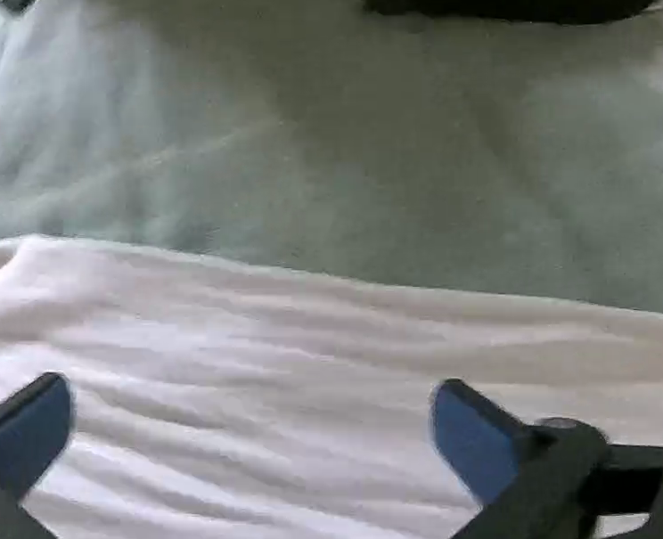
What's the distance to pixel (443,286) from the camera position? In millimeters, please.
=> 209 millimeters
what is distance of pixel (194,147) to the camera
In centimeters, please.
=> 26.1 centimeters
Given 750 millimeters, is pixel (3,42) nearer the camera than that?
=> yes
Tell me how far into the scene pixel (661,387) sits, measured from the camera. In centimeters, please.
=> 18.0 centimeters
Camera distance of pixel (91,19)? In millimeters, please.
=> 335 millimeters
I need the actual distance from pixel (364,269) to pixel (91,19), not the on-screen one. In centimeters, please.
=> 23.2 centimeters
